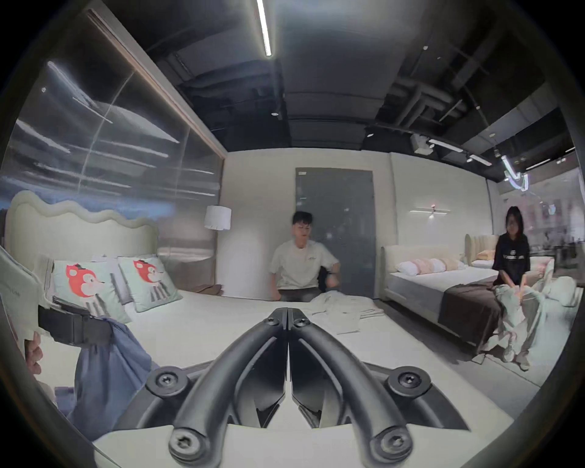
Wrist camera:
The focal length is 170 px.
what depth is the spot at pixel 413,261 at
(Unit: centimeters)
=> 228.5 cm from the camera.
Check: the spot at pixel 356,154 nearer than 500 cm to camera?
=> Yes
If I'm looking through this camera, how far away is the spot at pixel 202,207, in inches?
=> It's roughly 95.7 in from the lens.
